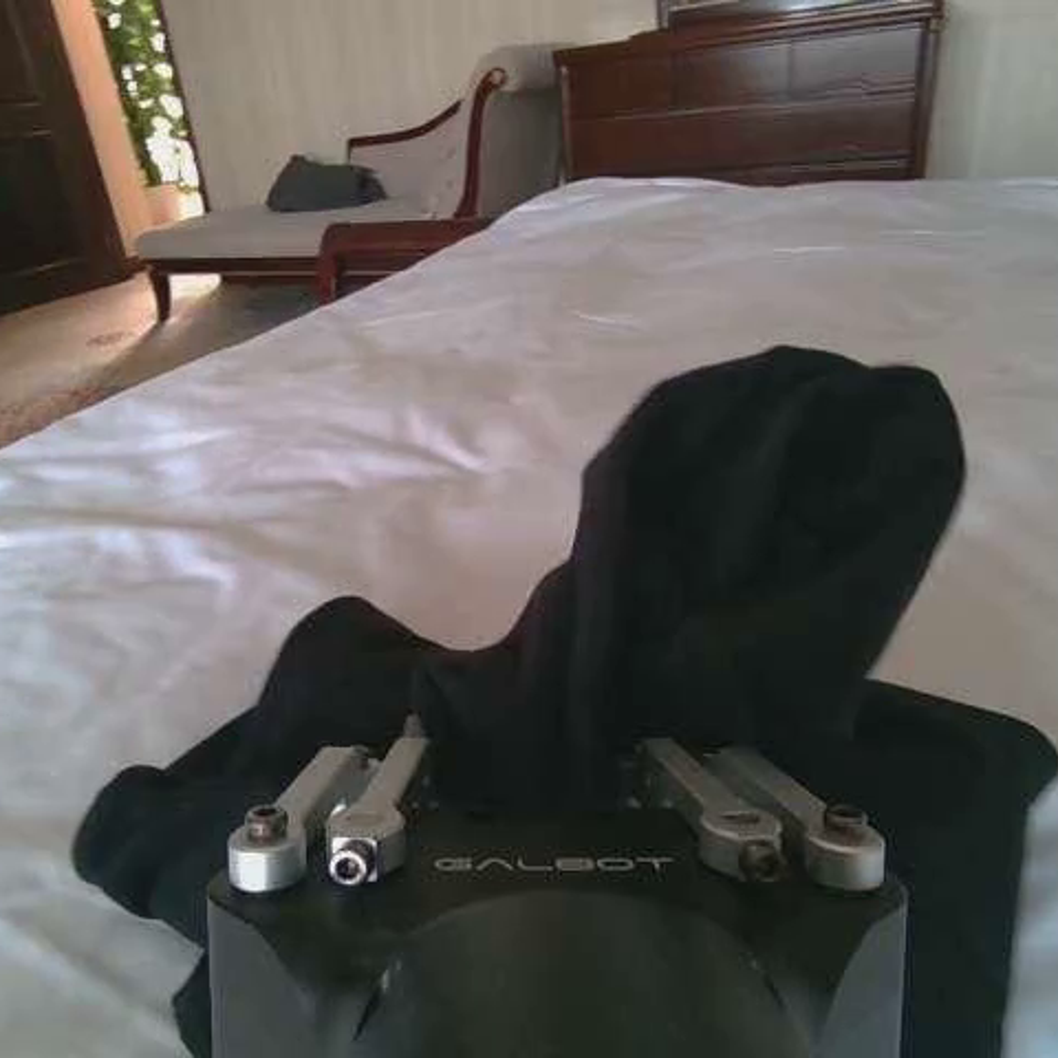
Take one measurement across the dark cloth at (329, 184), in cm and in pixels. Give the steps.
True span ≈ 44.6 cm
Opposite edges: (274, 184), (380, 184)
Apparent span = 380 - 274 = 106 px
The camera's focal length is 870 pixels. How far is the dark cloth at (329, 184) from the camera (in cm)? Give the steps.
Depth = focal length * true span / apparent span = 870 * 44.6 / 106 = 366.1 cm
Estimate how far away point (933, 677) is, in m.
0.345
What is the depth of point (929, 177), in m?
2.920
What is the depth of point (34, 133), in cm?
424.4
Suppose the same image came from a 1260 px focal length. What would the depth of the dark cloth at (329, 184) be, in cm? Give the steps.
Depth = focal length * true span / apparent span = 1260 * 44.6 / 106 = 530.2 cm
